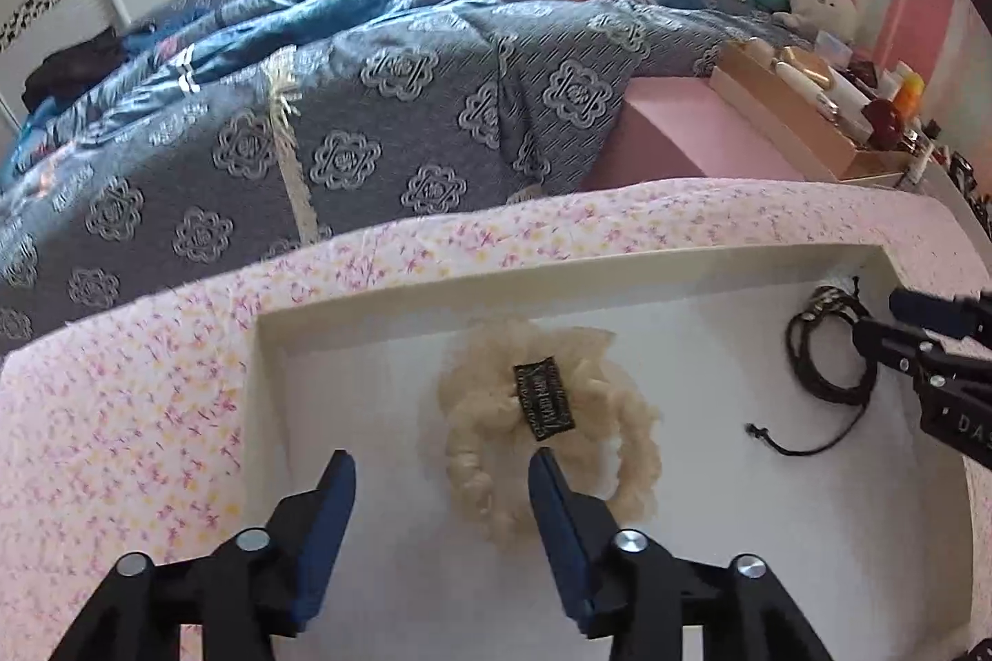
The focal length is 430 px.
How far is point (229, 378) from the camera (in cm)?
17.2
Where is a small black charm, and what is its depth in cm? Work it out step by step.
Location: (541, 392)
Edges: (532, 364), (553, 434)
Span in the image = √((553 - 532)² + (434 - 364)²) = 73 px
Real span ≈ 2.4 cm
Depth = focal length · real span / span in the image = 430 · 2.4 / 73 = 14.1 cm
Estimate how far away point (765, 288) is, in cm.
16.4
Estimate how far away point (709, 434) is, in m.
0.141
